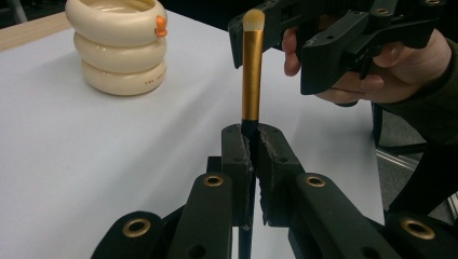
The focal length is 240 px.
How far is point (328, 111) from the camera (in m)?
0.358
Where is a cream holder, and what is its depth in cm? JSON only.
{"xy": [118, 25], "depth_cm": 22.8}
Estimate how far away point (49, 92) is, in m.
0.274
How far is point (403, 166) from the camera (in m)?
1.014
